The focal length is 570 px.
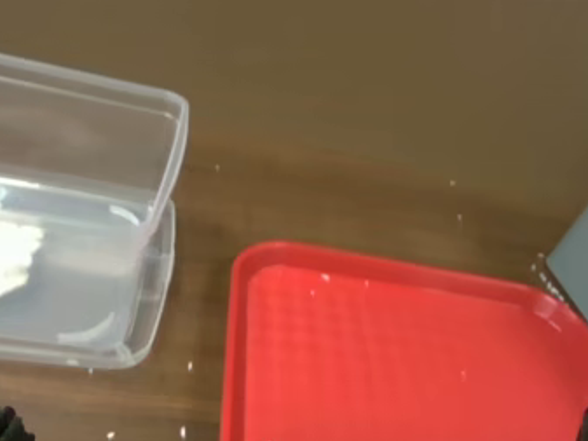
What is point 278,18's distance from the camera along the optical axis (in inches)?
22.40

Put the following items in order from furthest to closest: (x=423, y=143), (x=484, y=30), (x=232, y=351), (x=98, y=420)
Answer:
(x=423, y=143) → (x=484, y=30) → (x=232, y=351) → (x=98, y=420)

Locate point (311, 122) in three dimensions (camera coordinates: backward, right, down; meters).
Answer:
(-0.636, 0.020, -0.109)

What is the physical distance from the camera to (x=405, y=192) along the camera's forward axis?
24.36 inches

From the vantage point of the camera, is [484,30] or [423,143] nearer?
[484,30]

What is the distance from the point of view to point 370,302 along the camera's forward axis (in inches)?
17.39

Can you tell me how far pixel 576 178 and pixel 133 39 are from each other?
553mm

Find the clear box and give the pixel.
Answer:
[159, 220]

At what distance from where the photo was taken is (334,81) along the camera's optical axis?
2.003 feet

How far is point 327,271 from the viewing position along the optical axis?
460mm

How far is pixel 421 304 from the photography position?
455 mm

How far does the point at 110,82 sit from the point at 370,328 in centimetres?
26.4

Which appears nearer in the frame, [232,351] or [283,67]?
[232,351]

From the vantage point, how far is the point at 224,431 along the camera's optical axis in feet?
1.016

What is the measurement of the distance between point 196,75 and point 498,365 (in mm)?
403

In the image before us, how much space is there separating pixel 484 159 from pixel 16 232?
52.3cm

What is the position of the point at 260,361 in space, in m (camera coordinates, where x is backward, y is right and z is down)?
(-0.365, -0.021, 0.092)

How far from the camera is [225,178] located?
0.544 m

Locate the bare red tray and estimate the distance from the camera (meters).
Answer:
(409,393), 0.373 meters
